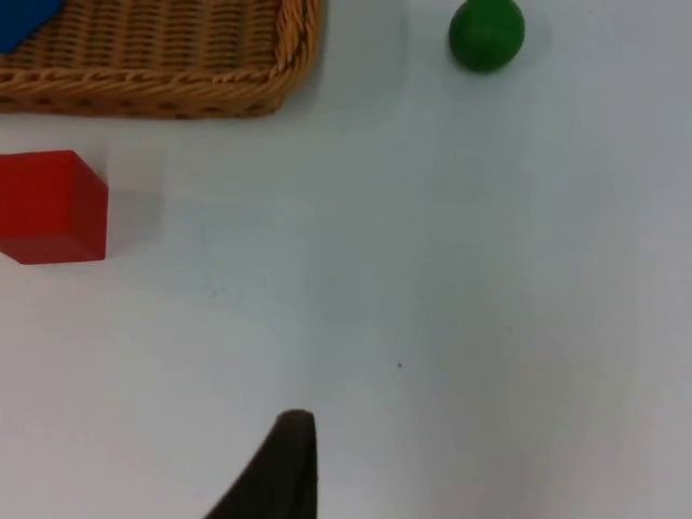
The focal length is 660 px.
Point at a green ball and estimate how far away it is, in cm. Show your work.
Position in the image: (487, 32)
Opposite edges: (448, 37), (523, 37)
Size in the image = 523 - 448 = 75 px
Actual size ≈ 4.3 cm
Distance = focal length * actual size / size in the image = 660 * 4.3 / 75 = 37.8 cm
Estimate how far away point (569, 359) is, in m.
0.36
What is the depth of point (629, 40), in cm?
41.2
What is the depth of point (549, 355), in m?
0.36
